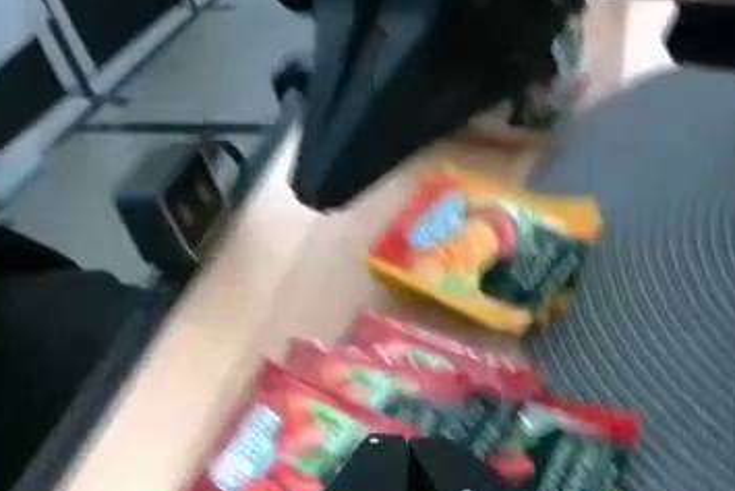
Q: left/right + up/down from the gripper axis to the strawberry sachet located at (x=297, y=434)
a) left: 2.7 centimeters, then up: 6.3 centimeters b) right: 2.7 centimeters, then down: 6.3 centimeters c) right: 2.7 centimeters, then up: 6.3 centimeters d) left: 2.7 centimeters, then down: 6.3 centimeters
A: d)
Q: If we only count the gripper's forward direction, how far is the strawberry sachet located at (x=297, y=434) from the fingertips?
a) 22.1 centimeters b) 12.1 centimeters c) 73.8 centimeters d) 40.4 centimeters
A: b)
